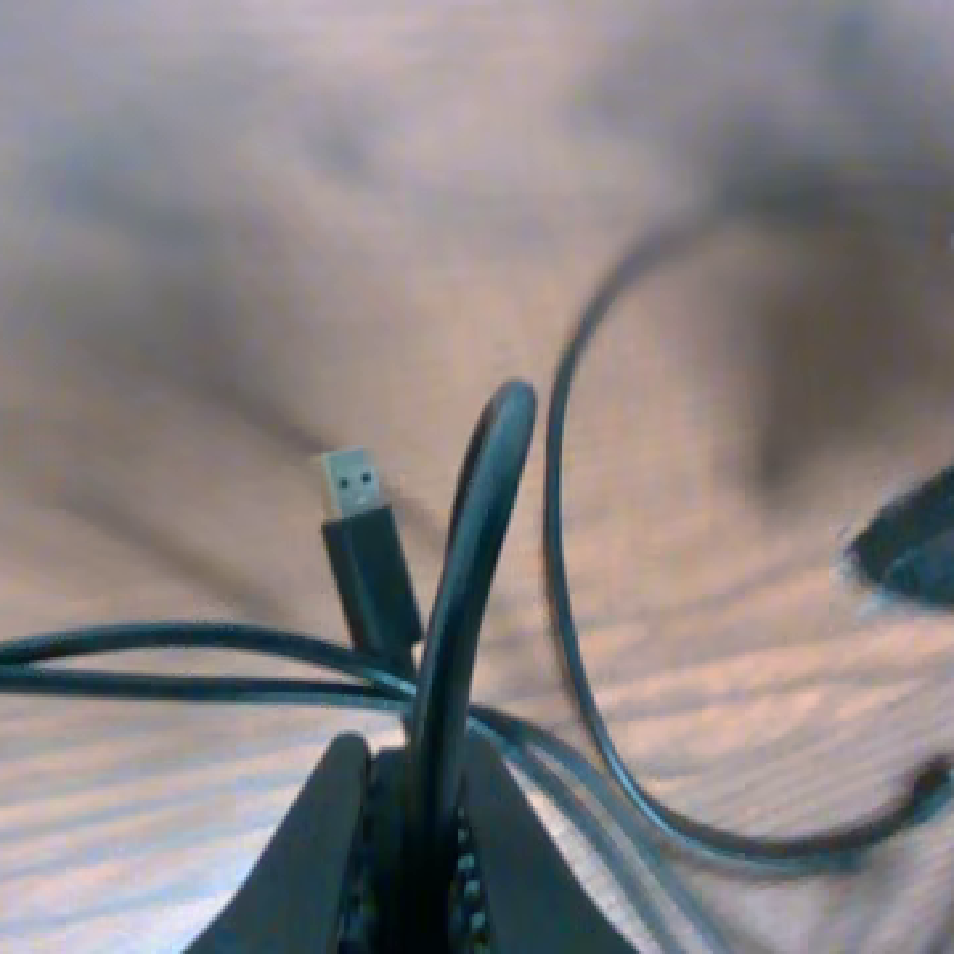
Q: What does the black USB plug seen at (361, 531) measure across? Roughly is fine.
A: It measures about 2 cm.
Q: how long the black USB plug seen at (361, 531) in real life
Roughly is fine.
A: Somewhere around 7 cm.
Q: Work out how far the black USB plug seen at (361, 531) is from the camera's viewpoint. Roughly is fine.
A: The camera is 28 cm from the black USB plug seen at (361, 531).
